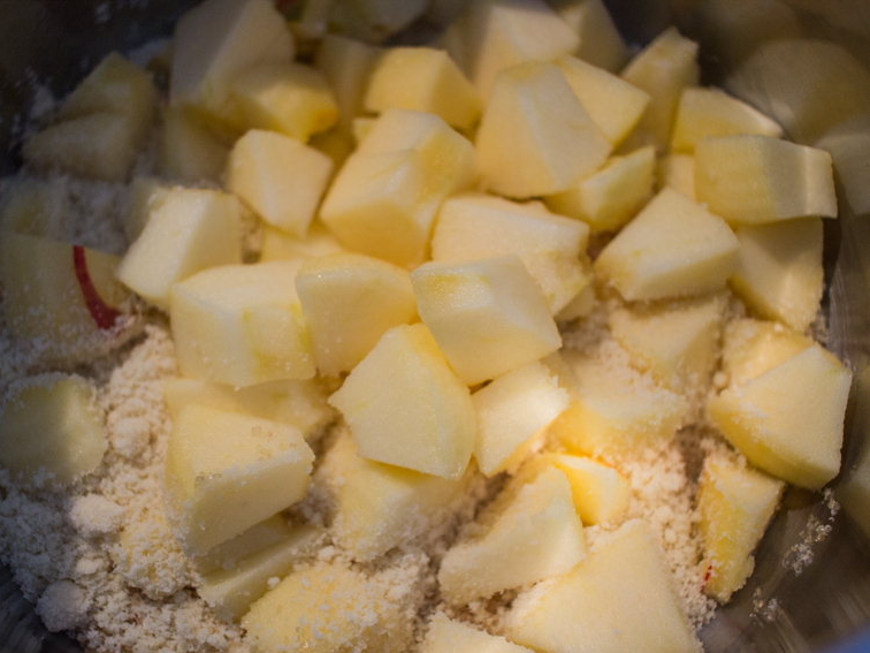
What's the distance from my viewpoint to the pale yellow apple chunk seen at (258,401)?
Around 14.8cm.

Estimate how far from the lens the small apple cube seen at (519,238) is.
Around 14.8cm.

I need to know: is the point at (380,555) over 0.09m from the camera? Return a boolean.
True

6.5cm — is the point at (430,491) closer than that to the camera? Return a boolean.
False

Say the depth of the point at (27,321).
Around 14.6cm.

